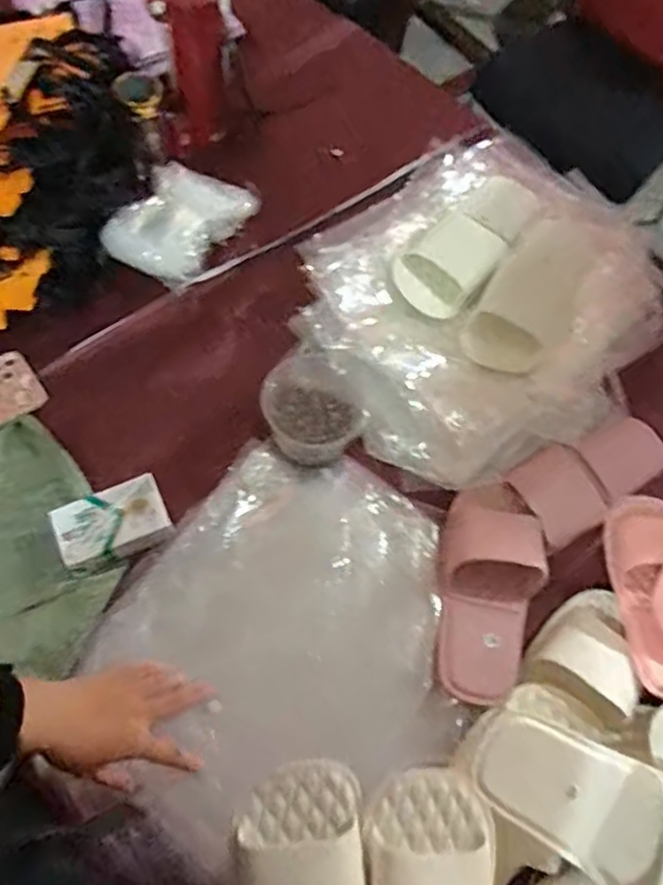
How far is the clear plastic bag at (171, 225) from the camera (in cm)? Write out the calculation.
Edges: (215, 178), (137, 270)
Real span ~ 15.6 cm
Span in pixels = sqrt((215 - 137)**2 + (270 - 178)**2) = 121 px
Focal length ~ 690 px
Distance from the camera = focal length * real span / span in pixels = 690 * 15.6 / 121 = 89.0 cm
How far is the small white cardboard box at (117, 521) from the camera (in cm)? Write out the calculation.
Edges: (57, 547), (164, 503)
Real span ~ 11.9 cm
Span in pixels = sqrt((164 - 57)**2 + (547 - 503)**2) = 116 px
Distance from the camera = focal length * real span / span in pixels = 690 * 11.9 / 116 = 70.8 cm
